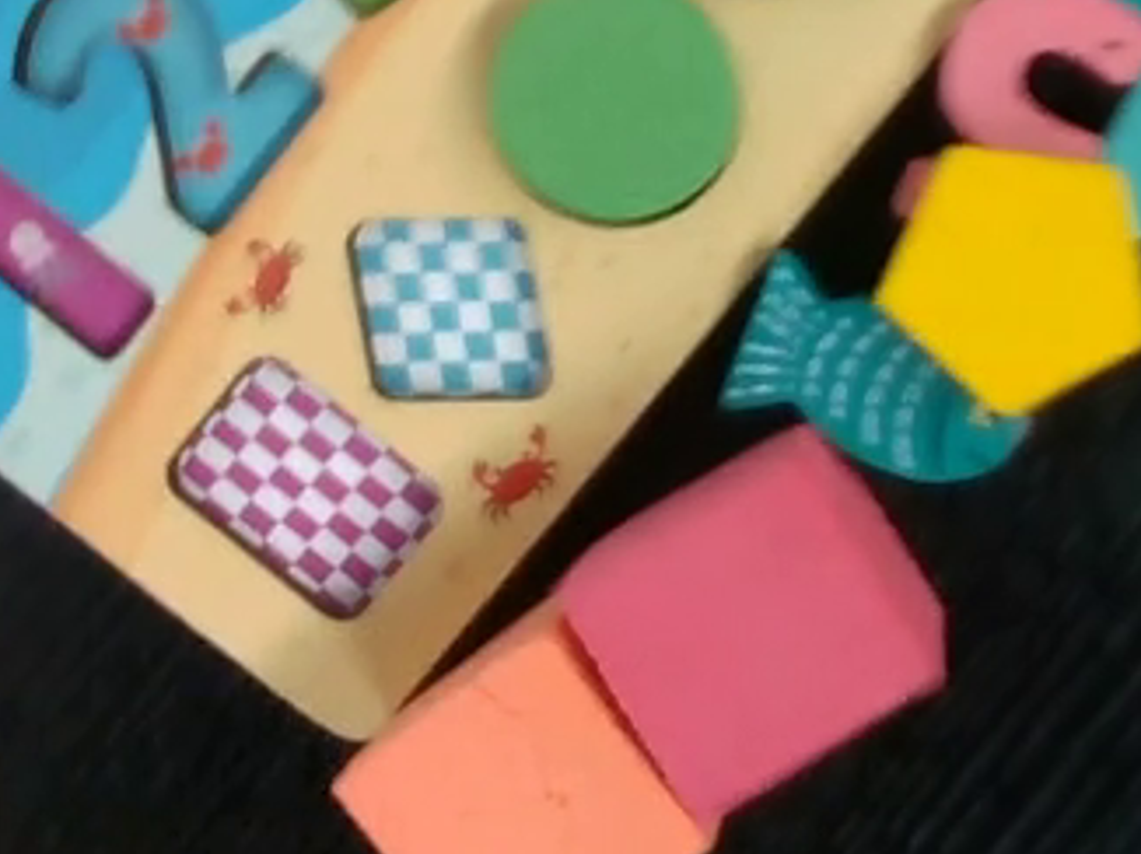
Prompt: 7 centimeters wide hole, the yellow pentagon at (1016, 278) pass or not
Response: Yes

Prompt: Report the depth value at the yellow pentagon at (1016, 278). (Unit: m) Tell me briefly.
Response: The distance from the camera to the yellow pentagon at (1016, 278) is 0.274 meters.

